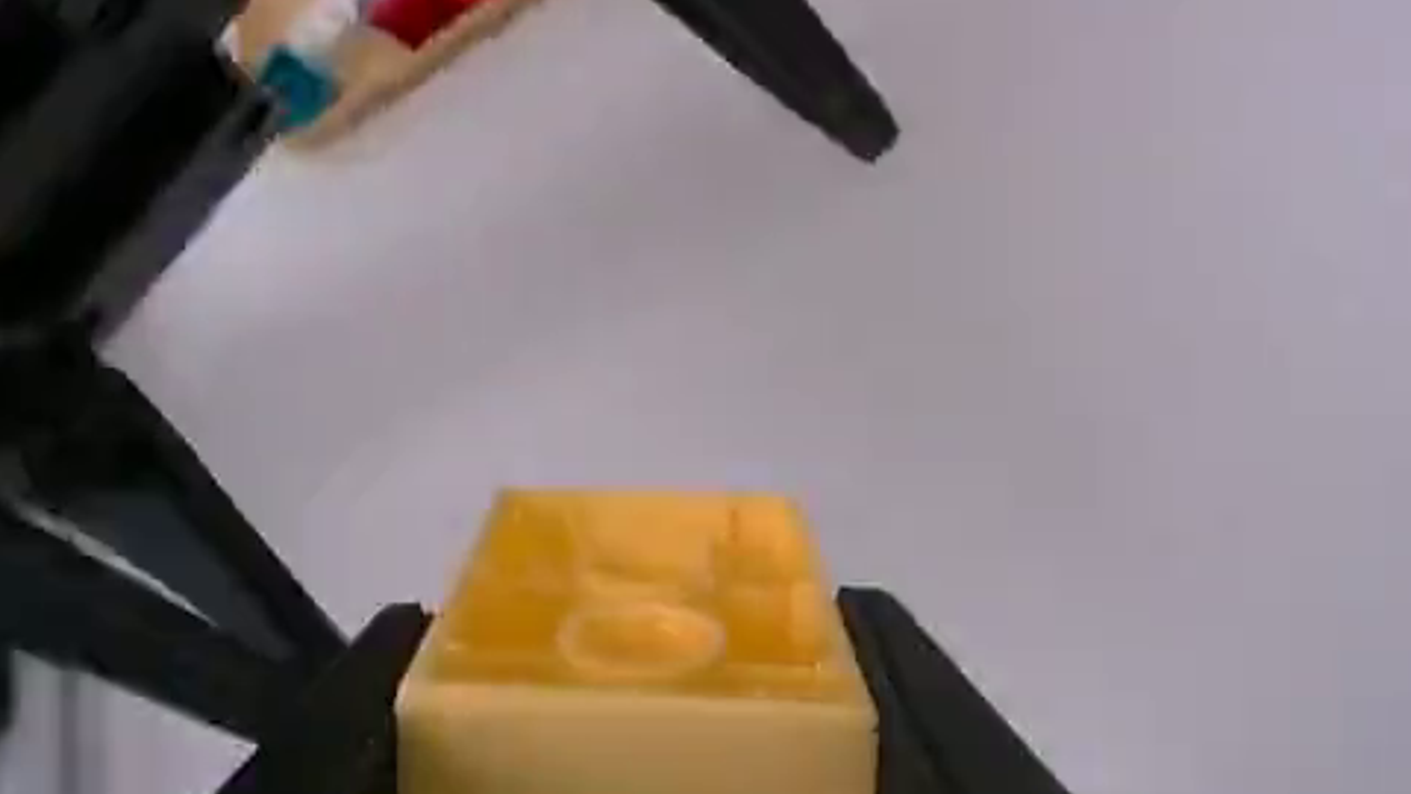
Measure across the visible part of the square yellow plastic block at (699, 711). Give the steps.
True size ≈ 3.1 cm
Edges: (398, 711), (871, 711)
Size in the image = 871 − 398 = 473 px
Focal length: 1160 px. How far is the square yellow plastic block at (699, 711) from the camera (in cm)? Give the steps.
Distance from the camera = focal length × true size / size in the image = 1160 × 3.1 / 473 = 7.6 cm
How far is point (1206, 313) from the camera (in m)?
0.321
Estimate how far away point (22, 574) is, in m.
0.125
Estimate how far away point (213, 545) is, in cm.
15.7
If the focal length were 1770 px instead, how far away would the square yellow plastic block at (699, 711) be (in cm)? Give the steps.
Distance from the camera = focal length × true size / size in the image = 1770 × 3.1 / 473 = 11.6 cm
